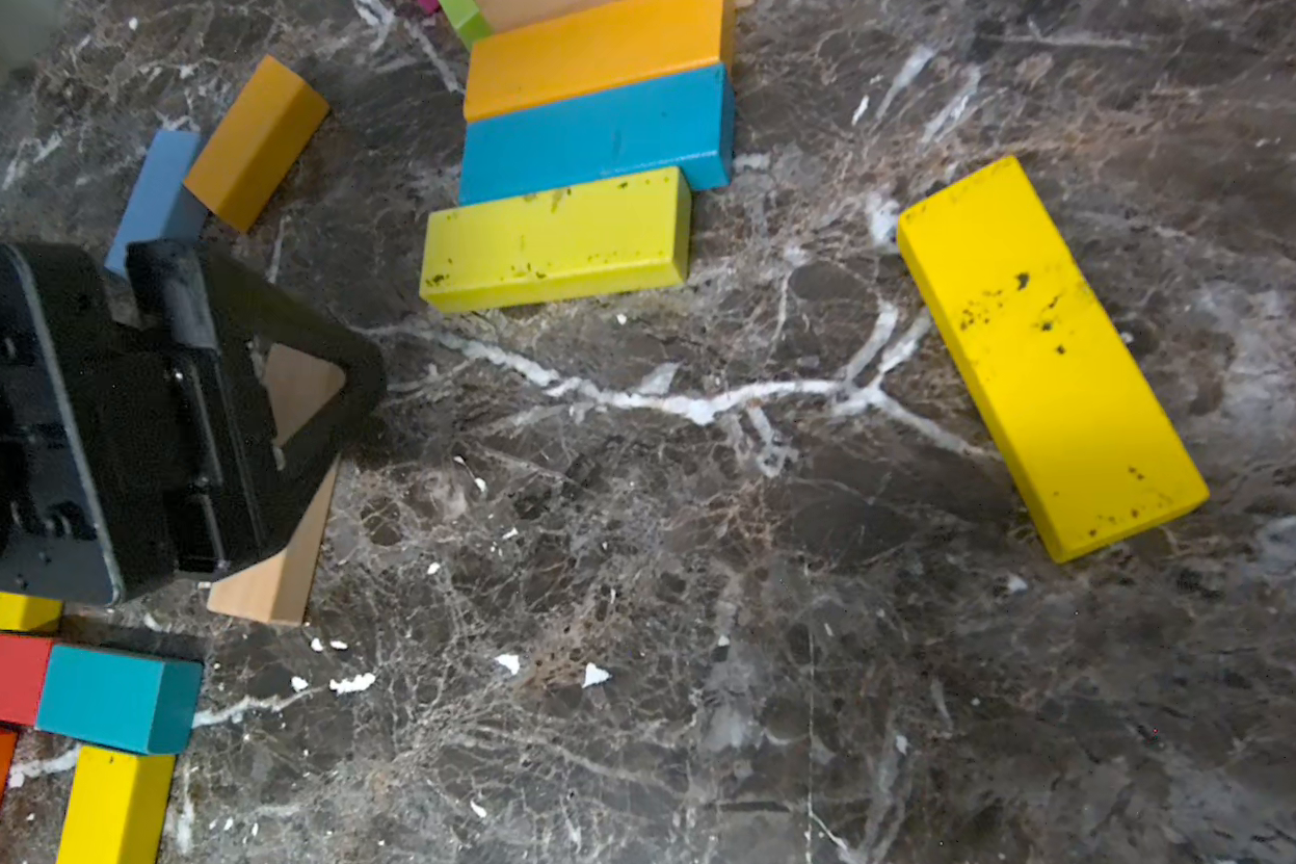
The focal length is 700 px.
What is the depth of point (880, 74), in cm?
20.6
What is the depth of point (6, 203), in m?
0.358
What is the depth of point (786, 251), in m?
0.206
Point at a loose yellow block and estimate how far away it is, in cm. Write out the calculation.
Pixel: (1052, 357)
Opposite edges: (948, 187), (1135, 534)
Span in the image = √((1135 − 948)² + (534 − 187)²) = 394 px
Actual span ≈ 9.0 cm
Depth = focal length × actual span / span in the image = 700 × 9.0 / 394 = 16.0 cm
